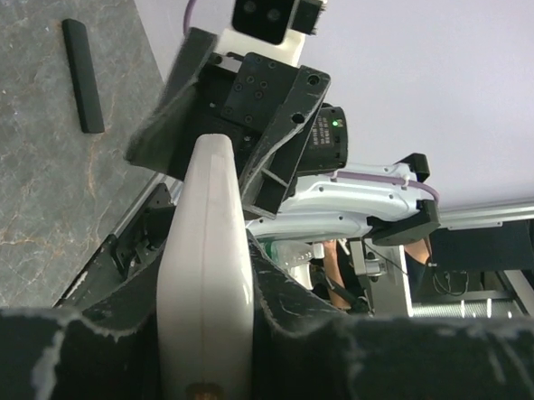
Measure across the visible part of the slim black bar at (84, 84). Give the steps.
Real size ≈ 15.0 cm
Endpoints: (72, 20), (93, 132)
Apparent size = sqrt((93 - 72)^2 + (132 - 20)^2) = 114 px
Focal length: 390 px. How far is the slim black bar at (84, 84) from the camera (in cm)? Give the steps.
Depth = focal length * real size / apparent size = 390 * 15.0 / 114 = 51.3 cm
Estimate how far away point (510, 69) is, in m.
0.669
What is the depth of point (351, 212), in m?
0.521
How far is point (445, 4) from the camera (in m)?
0.643
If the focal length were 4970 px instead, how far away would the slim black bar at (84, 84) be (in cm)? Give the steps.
Depth = focal length * real size / apparent size = 4970 * 15.0 / 114 = 653.9 cm
